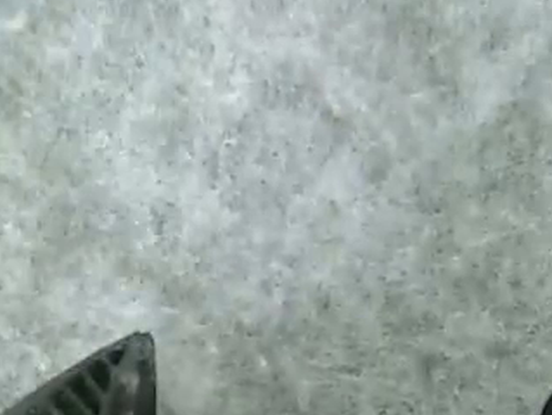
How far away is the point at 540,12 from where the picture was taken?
15.6 cm

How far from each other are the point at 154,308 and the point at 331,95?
50 mm

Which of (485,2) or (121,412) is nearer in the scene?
(121,412)

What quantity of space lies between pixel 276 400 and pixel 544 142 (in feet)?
0.232

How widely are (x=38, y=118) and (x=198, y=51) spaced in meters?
0.030

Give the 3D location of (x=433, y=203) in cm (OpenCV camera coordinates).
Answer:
(2.9, -0.1, 14.7)

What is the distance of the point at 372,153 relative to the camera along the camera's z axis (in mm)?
145

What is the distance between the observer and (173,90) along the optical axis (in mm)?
137

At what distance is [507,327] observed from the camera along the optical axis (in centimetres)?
14.9

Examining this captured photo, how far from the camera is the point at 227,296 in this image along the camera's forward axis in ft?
0.448

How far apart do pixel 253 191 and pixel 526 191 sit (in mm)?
53

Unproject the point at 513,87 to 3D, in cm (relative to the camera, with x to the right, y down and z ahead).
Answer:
(4.5, -2.3, 15.3)

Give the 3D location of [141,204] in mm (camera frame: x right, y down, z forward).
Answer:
(-23, 0, 134)

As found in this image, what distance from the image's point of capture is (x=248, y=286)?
0.138 meters

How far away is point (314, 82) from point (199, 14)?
0.024m

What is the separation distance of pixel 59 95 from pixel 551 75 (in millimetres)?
93

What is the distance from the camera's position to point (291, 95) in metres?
0.143

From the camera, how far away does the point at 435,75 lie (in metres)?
0.150

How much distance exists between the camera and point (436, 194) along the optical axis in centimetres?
14.8

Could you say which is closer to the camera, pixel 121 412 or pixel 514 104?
pixel 121 412
